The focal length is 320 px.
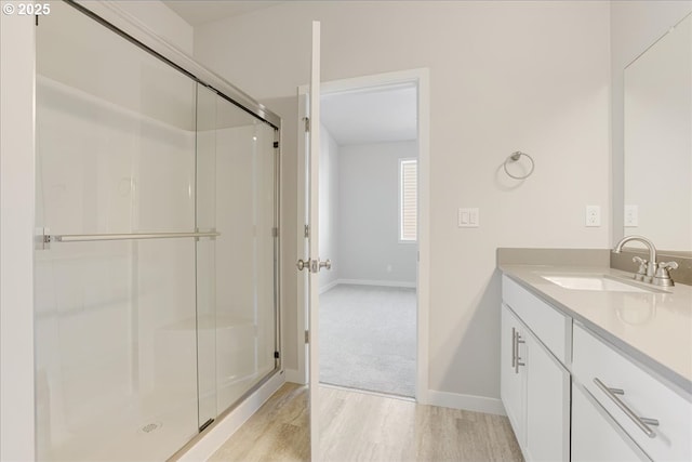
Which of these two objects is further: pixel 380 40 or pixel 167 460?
pixel 380 40

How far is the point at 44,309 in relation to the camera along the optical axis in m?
1.35

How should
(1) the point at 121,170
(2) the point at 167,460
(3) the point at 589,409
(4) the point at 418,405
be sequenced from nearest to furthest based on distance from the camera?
(3) the point at 589,409 → (2) the point at 167,460 → (1) the point at 121,170 → (4) the point at 418,405

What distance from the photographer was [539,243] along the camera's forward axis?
6.05 feet

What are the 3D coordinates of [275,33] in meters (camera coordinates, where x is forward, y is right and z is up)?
(2.33, -0.52, 1.45)

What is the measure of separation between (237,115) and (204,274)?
104 centimetres

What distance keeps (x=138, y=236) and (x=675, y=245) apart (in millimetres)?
2481

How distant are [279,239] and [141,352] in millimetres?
1056

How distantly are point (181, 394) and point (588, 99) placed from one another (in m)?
2.80

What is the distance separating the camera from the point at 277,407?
1.98 meters

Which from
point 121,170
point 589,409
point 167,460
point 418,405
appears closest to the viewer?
point 589,409

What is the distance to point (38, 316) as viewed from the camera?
1.31 m

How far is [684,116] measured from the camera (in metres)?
1.34

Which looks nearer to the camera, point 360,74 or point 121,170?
point 121,170

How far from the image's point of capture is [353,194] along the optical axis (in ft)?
20.4

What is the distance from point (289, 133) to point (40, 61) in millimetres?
1326

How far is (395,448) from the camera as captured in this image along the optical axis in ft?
5.25

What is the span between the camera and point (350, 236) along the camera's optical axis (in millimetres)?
6238

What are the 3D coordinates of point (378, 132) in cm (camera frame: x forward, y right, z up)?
(544, 56, 168)

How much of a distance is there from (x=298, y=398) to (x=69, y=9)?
2.24m

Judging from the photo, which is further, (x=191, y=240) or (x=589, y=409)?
(x=191, y=240)

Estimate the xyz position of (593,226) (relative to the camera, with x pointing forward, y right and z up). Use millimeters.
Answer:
(1785, 1383, 24)

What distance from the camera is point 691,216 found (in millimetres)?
1293
